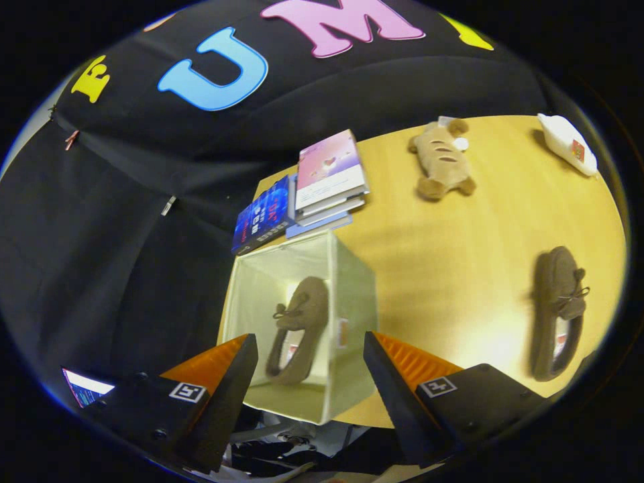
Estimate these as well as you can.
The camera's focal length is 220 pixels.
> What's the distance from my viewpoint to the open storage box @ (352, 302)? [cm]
26.8
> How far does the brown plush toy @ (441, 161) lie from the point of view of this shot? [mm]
357
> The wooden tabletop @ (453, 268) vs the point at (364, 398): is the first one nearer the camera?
no
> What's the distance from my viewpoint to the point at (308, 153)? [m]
0.567
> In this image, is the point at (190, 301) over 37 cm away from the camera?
yes
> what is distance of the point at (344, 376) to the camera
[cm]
20.1
